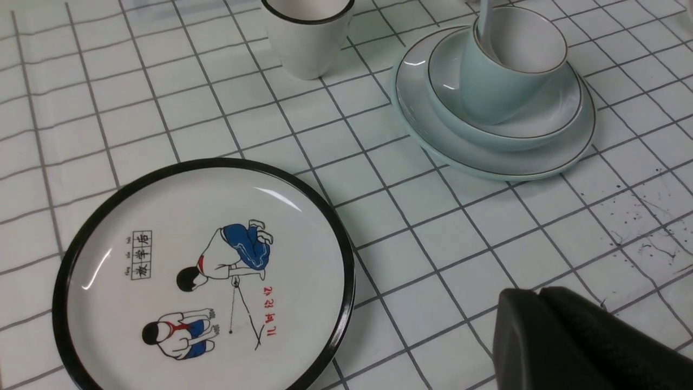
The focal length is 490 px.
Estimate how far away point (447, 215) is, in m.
0.382
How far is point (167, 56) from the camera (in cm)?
44.7
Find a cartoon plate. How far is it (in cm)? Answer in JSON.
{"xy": [162, 216], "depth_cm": 35.2}
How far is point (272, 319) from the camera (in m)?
0.322
